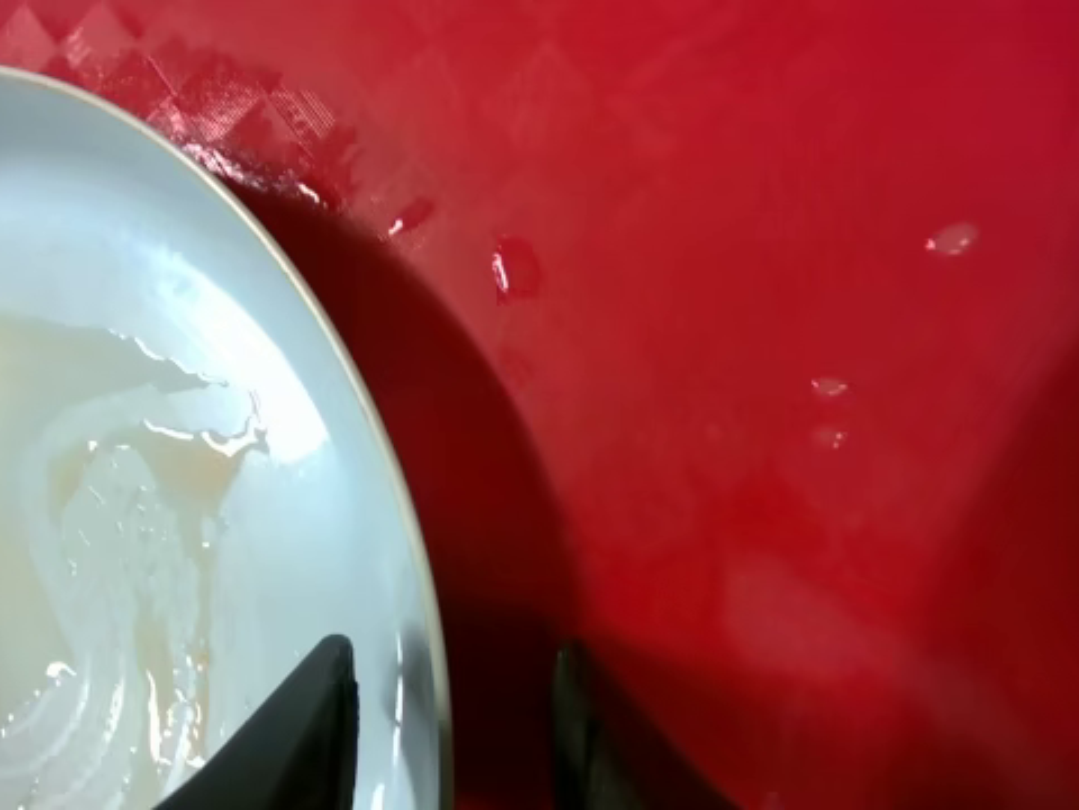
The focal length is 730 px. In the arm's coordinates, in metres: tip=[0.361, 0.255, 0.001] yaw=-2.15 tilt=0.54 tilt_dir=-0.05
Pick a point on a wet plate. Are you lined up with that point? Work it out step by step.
Wet plate: at (79, 509)
Where the gripper would land: (471, 651)
Gap right in the image ≈ -0.066 m
Gap up in the image ≈ 0.018 m
Image right, in the arm's axes = (cos(yaw), sin(yaw)) = (cos(-2.15), sin(-2.15)) = (-0.547, -0.837)
Image up, in the arm's axes = (-sin(yaw), cos(yaw)) = (0.837, -0.547)
Move = gap right × image right + gap up × image up = -0.066 × (-0.547, -0.837) + 0.018 × (0.837, -0.547) = (0.051, 0.045) m
New position = tip + move = (0.361, 0.255) + (0.051, 0.045) = (0.412, 0.300) m
Distance to move = √(0.051² + 0.045²) = 0.068 m
Lined up (within 0.02 m)? 0.068 ≥ 0.02, so no
